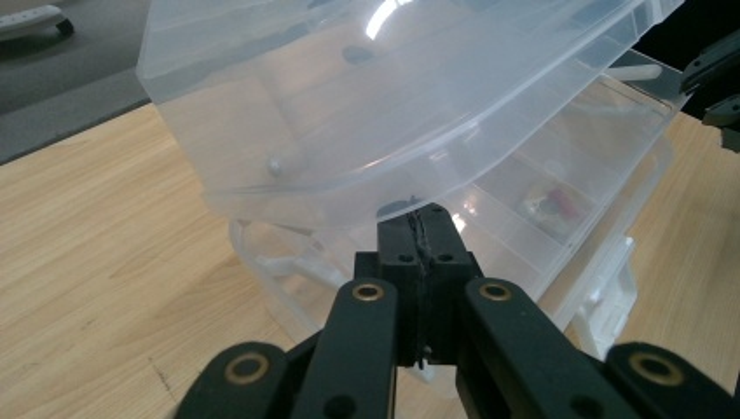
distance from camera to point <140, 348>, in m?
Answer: Around 0.272 m.
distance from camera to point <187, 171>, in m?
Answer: Around 0.375 m.
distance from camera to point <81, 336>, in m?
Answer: Around 0.273 m.
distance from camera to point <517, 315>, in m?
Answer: Around 0.066 m.
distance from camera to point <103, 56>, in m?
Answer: Around 1.438 m.
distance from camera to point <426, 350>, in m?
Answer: Around 0.083 m.
